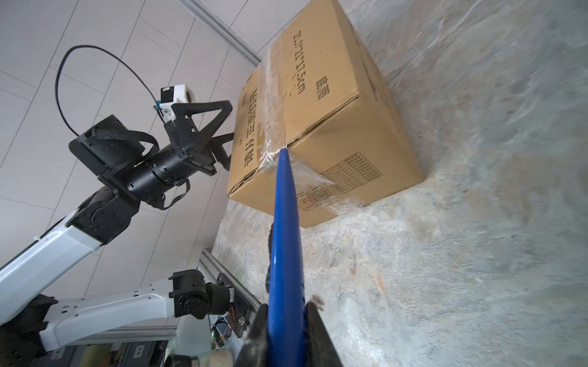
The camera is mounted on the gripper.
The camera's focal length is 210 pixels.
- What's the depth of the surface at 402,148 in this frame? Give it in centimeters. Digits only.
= 22.8
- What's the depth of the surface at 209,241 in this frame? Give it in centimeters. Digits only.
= 81.1
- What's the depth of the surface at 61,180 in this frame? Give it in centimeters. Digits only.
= 57.3
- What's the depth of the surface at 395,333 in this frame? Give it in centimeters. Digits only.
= 25.1
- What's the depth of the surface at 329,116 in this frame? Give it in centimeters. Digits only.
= 18.9
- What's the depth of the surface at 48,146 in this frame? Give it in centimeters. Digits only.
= 55.5
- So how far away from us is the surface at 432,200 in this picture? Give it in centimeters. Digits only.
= 26.4
